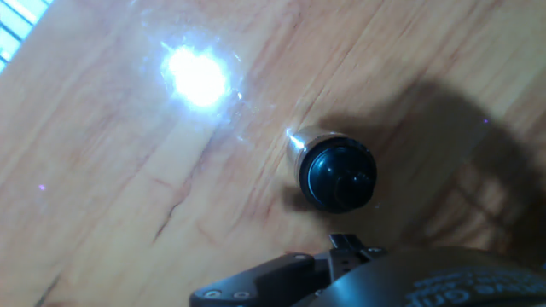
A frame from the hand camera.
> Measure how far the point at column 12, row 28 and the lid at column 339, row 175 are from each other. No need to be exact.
approximately 356 millimetres
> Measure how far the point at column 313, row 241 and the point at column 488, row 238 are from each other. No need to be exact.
approximately 208 millimetres
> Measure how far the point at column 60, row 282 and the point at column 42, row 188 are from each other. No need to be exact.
approximately 106 millimetres
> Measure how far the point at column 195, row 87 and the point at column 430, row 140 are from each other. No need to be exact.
approximately 264 millimetres
